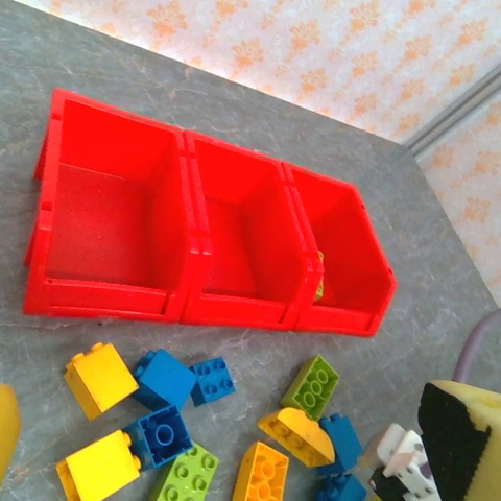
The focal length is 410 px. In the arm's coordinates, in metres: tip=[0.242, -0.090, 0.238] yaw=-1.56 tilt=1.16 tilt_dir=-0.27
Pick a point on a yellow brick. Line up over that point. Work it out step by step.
Yellow brick: pixel (98, 378)
Going straight down, the gripper lands at: (27, 493)
Gap right in the image ≈ 0.024 m
Gap up in the image ≈ 0.069 m
Image right, in the arm's axes = (cos(yaw), sin(yaw)) = (cos(-1.56), sin(-1.56)) = (0.011, -1.000)
Image up, in the arm's axes = (-sin(yaw), cos(yaw)) = (1.000, 0.011)
Move = gap right × image right + gap up × image up = 0.024 × (0.011, -1.000) + 0.069 × (1.000, 0.011) = (0.069, -0.023) m
Goal = tip + move = (0.242, -0.090) + (0.069, -0.023) = (0.311, -0.113) m
Length of the move = √(0.069² + (-0.023)²) = 0.073 m
Already lined up (within 0.02 m)? 0.073 ≥ 0.02, so no
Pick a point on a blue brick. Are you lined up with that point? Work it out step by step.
Blue brick: pixel (166, 381)
Going straight down, the gripper lands at: (27, 493)
Gap right in the image ≈ 0.075 m
Gap up in the image ≈ 0.075 m
Image right, in the arm's axes = (cos(yaw), sin(yaw)) = (cos(-1.56), sin(-1.56)) = (0.011, -1.000)
Image up, in the arm's axes = (-sin(yaw), cos(yaw)) = (1.000, 0.011)
Move = gap right × image right + gap up × image up = 0.075 × (0.011, -1.000) + 0.075 × (1.000, 0.011) = (0.076, -0.074) m
Goal = tip + move = (0.242, -0.090) + (0.076, -0.074) = (0.318, -0.164) m
Length of the move = √(0.076² + (-0.074)²) = 0.106 m
Lined up (within 0.02 m)? 0.106 ≥ 0.02, so no
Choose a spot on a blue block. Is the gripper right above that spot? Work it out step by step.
Blue block: pixel (159, 435)
Going straight down, the gripper lands at: (27, 493)
Gap right in the image ≈ 0.073 m
Gap up in the image ≈ 0.037 m
Image right, in the arm's axes = (cos(yaw), sin(yaw)) = (cos(-1.56), sin(-1.56)) = (0.011, -1.000)
Image up, in the arm's axes = (-sin(yaw), cos(yaw)) = (1.000, 0.011)
Move = gap right × image right + gap up × image up = 0.073 × (0.011, -1.000) + 0.037 × (1.000, 0.011) = (0.038, -0.073) m
Goal = tip + move = (0.242, -0.090) + (0.038, -0.073) = (0.280, -0.163) m
Length of the move = √(0.038² + (-0.073)²) = 0.082 m
Lined up (within 0.02 m)? 0.082 ≥ 0.02, so no
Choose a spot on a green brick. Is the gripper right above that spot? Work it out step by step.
Green brick: pixel (310, 391)
Going straight down, the gripper lands at: (27, 493)
Gap right in the image ≈ 0.226 m
Gap up in the image ≈ 0.093 m
Image right, in the arm's axes = (cos(yaw), sin(yaw)) = (cos(-1.56), sin(-1.56)) = (0.011, -1.000)
Image up, in the arm's axes = (-sin(yaw), cos(yaw)) = (1.000, 0.011)
Move = gap right × image right + gap up × image up = 0.226 × (0.011, -1.000) + 0.093 × (1.000, 0.011) = (0.095, -0.225) m
Goal = tip + move = (0.242, -0.090) + (0.095, -0.225) = (0.337, -0.315) m
Length of the move = √(0.095² + (-0.225)²) = 0.244 m
Lined up (within 0.02 m)? 0.244 ≥ 0.02, so no
